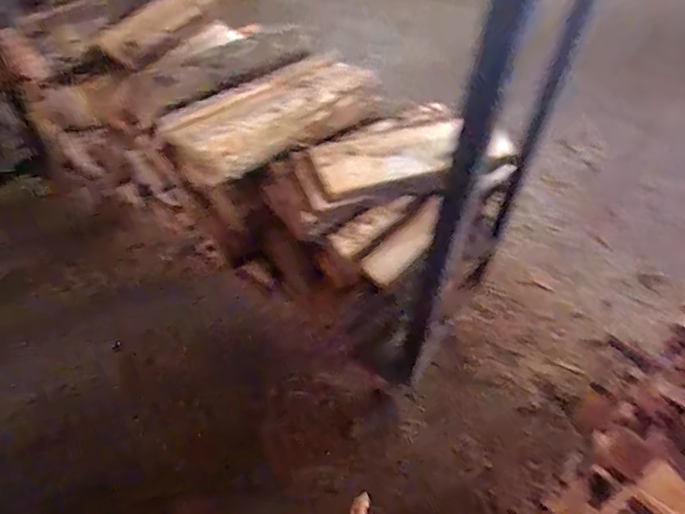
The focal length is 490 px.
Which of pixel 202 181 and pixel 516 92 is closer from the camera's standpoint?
pixel 516 92

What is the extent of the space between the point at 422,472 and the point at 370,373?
1.178 feet

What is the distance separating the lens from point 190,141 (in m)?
1.034

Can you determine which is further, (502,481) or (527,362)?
(527,362)

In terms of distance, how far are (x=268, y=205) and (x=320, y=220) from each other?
0.390 ft

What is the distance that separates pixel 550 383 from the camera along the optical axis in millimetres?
1443

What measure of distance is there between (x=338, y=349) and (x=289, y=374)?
13.4 cm

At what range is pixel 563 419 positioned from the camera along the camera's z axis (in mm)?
1336

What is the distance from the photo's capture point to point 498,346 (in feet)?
5.073

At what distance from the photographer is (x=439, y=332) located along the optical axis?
1.230m

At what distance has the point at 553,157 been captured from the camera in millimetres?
2162

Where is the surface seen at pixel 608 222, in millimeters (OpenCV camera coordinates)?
(1188, -156, 2232)

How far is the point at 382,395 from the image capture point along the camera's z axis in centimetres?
128.6

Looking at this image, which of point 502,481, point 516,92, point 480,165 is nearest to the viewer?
point 516,92

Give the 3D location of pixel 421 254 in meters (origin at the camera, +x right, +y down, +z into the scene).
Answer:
(0.164, -0.004, 1.032)

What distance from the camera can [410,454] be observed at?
4.466ft

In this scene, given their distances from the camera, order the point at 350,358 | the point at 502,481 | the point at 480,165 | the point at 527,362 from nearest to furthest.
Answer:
the point at 480,165
the point at 350,358
the point at 502,481
the point at 527,362

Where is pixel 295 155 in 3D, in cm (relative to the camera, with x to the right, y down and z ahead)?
(-10.2, -21.9, 106.0)

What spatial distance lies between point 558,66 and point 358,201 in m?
0.469

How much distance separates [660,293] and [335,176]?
4.418 feet

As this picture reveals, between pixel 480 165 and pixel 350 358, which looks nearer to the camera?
pixel 480 165

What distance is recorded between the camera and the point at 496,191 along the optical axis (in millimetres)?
1178

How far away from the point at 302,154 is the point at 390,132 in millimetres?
226
